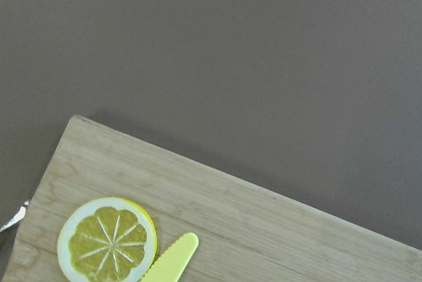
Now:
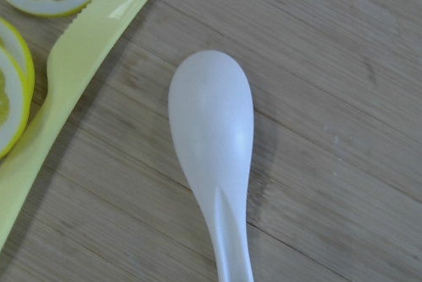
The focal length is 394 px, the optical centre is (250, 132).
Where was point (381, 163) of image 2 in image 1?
out of view
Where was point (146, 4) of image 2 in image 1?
[180, 273]
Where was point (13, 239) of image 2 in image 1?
out of view
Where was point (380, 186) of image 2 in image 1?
out of view
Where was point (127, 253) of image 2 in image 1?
out of view
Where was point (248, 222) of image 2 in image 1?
out of view
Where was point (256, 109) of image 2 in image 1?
out of view
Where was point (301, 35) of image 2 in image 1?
[293, 280]
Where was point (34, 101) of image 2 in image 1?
out of view
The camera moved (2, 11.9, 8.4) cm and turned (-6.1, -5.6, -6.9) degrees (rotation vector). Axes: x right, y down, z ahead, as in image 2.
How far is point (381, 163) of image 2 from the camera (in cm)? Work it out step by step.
Match in image 1: out of view, so can't triangulate
Depth by eye: about 18.0 cm
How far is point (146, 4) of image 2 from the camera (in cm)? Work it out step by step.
Match in image 1: (180, 273)
Lens distortion: small
Corrected for the turn = (180, 273) rotated by (6.1, 5.6, 6.9) degrees = (207, 219)
Parallax in y = 219 - 4 = 215 px
Pixels from centre = 219 - 132 = 87 px
Depth = (focal length * move down - pixels from centre * move ahead) / parallax = (394 * 11.9 - 87 * 8.4) / 215 = (4688.6 - 730.8) / 215 = 3957.8 / 215 = 18.4 cm
